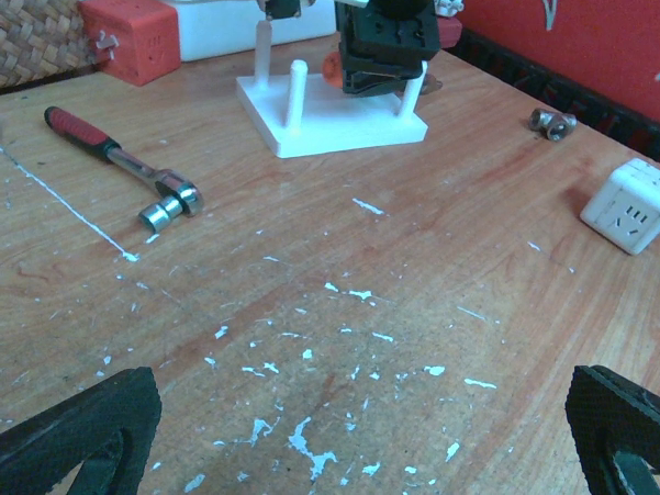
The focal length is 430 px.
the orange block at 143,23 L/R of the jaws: Left
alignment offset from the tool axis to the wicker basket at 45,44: 26 cm to the left, 6 cm up
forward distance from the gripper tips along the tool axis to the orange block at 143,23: 34 cm
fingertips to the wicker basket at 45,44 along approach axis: 30 cm
